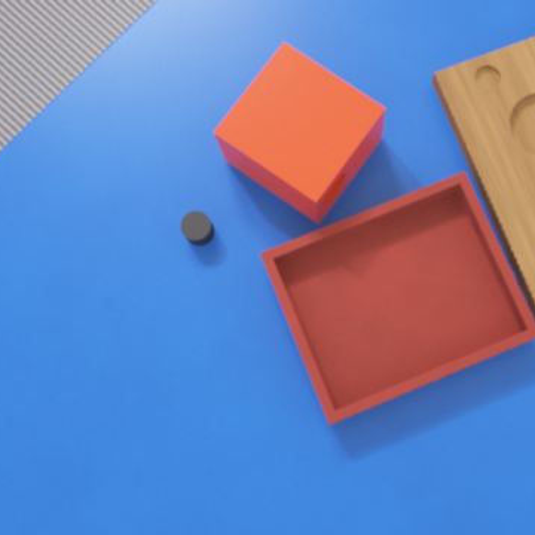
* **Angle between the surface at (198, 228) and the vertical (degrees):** 89
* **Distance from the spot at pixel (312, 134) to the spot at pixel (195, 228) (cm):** 9.0
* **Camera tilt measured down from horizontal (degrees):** 77
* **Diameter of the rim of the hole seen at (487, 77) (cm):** 1.6
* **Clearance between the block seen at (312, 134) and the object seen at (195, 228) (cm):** 3.6
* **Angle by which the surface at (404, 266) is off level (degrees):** 0
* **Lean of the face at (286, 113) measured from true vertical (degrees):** 90
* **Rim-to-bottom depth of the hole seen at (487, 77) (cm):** 0.3
